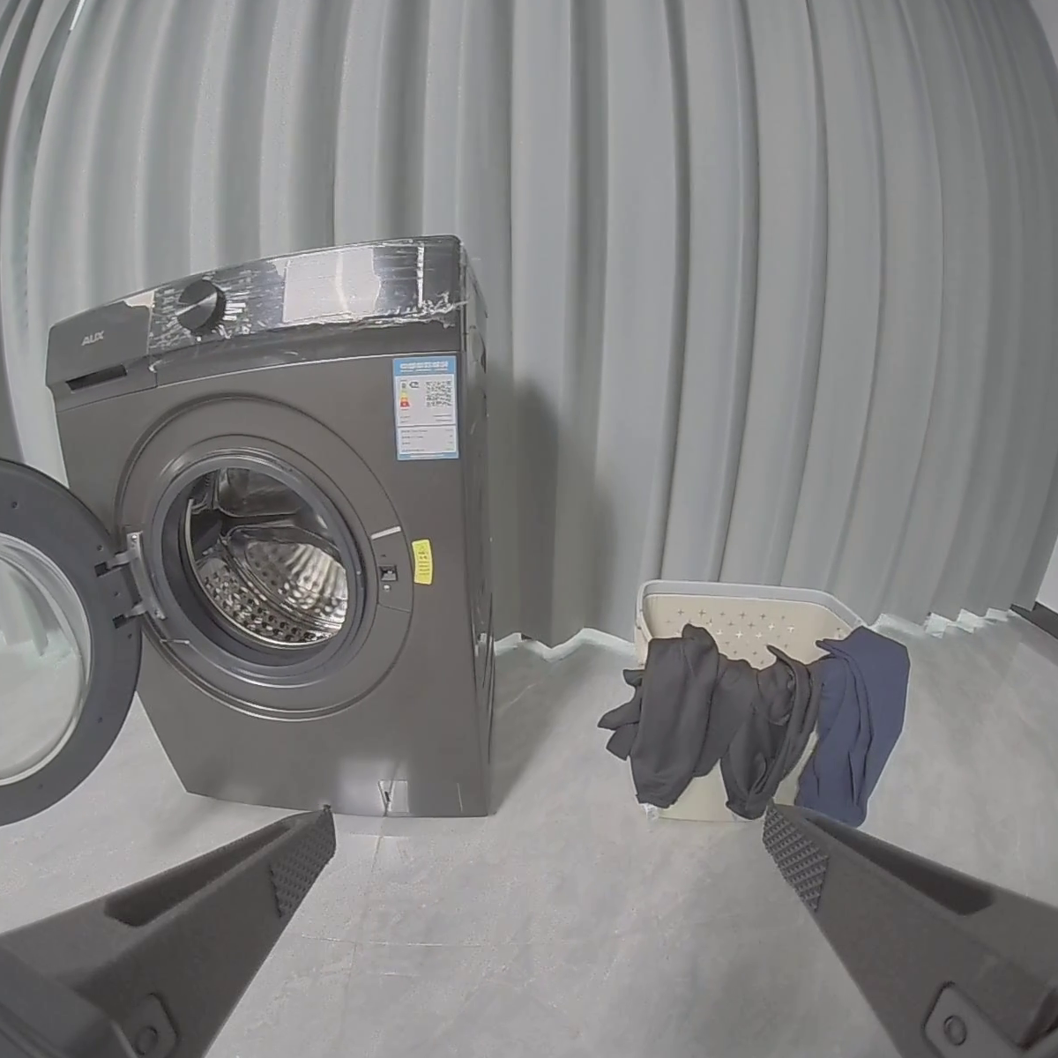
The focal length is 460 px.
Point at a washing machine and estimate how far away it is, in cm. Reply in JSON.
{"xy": [261, 550], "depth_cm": 83.9}
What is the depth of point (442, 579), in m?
0.549
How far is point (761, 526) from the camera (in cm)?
118.0
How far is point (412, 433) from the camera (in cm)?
47.8
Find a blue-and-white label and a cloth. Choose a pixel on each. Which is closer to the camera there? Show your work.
Blue-and-white label: pixel (426, 381), depth ≈ 45.6 cm
Cloth: pixel (860, 672), depth ≈ 53.7 cm
Depths: 45.6 < 53.7
Closer: blue-and-white label
